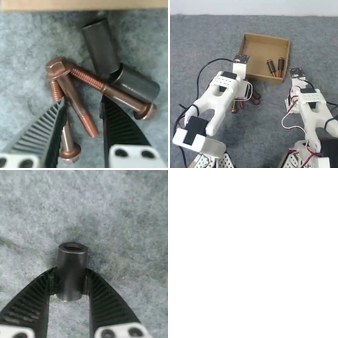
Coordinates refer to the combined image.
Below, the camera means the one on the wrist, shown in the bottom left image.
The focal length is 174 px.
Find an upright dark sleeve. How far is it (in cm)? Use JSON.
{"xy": [71, 264], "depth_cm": 10.7}
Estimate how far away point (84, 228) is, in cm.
11.8
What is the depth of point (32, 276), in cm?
13.2
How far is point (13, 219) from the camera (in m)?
0.12
